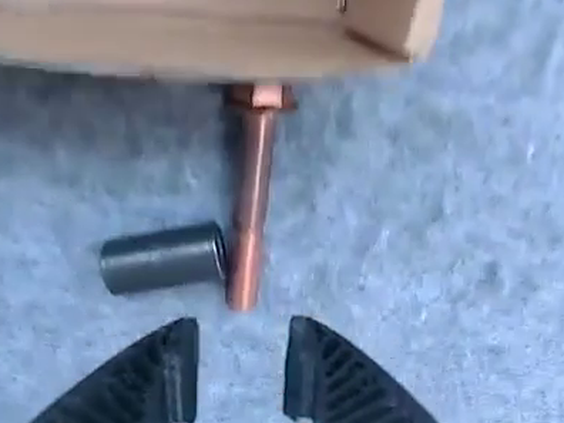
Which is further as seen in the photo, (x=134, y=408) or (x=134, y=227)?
(x=134, y=227)

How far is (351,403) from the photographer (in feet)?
0.331

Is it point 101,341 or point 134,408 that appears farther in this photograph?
point 101,341

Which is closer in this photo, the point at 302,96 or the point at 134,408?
the point at 134,408

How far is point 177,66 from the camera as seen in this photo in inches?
5.66

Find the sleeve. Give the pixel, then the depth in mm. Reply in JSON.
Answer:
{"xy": [164, 259], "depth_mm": 189}

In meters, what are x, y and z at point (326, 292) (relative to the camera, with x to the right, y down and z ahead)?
(0.014, 0.026, 0.205)

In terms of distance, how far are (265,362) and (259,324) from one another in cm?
1.5

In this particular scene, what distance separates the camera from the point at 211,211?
19.8cm

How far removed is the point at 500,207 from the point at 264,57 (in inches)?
3.42

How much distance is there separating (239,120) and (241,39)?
1.24 inches

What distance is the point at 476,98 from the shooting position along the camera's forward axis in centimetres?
17.9

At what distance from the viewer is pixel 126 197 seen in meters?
0.199

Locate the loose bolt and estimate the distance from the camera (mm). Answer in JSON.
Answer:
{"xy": [249, 201], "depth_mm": 181}

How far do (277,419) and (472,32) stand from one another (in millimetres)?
141

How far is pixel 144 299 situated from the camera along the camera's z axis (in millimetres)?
210

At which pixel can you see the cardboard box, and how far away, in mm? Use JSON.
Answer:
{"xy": [107, 23], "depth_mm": 169}

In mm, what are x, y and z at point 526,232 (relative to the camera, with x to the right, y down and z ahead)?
(73, 6, 193)

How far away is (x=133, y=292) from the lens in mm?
210

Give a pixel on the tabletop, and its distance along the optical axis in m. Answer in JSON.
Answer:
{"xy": [561, 165], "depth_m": 0.185}

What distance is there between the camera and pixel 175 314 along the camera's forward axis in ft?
0.693
